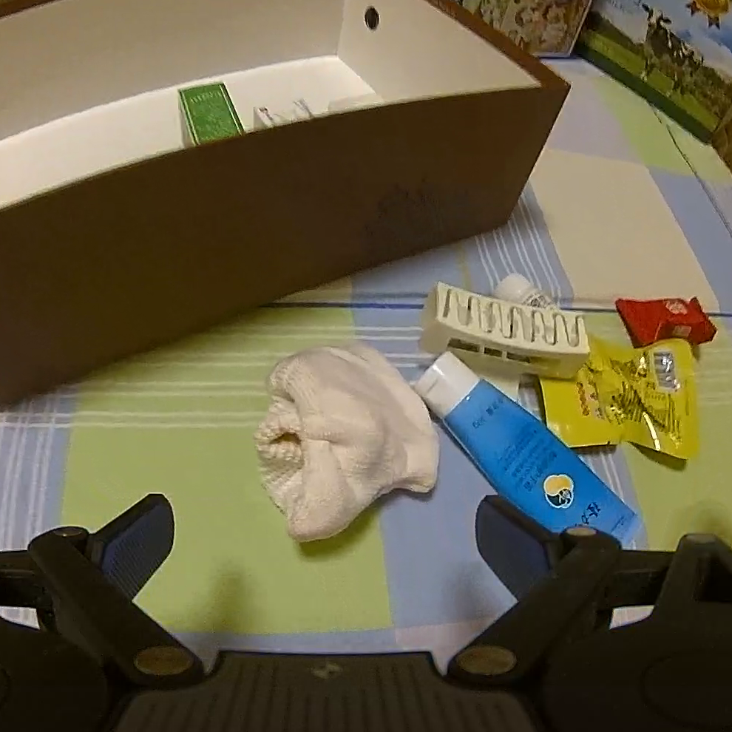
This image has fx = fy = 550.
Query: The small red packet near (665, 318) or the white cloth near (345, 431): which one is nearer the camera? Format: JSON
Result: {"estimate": "white cloth"}
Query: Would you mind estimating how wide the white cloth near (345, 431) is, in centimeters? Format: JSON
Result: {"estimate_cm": 8.1}
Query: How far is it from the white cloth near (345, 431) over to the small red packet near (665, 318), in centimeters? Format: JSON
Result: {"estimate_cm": 23.4}
